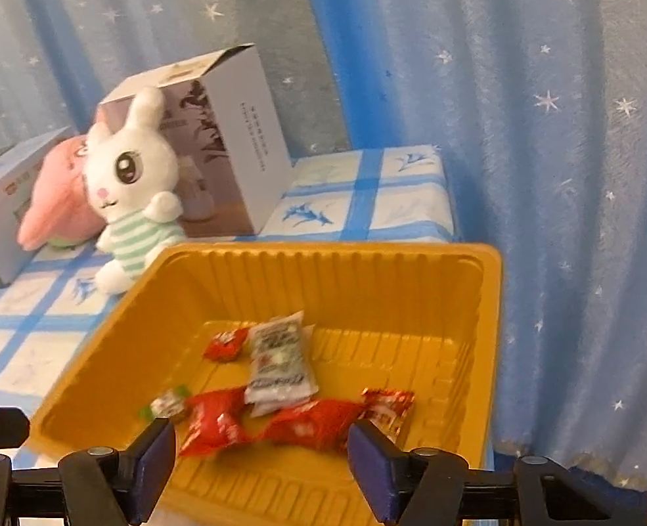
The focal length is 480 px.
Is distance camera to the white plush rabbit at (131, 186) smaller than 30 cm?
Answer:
no
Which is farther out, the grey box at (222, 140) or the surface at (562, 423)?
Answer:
The surface at (562, 423), it's more distant.
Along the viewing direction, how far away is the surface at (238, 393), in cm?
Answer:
It's about 32.1 cm away.
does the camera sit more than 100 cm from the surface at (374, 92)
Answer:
no
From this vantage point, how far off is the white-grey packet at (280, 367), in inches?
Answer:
Depth: 12.8 in.
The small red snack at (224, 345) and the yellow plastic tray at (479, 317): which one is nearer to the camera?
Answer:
Pretty sure it's the yellow plastic tray.
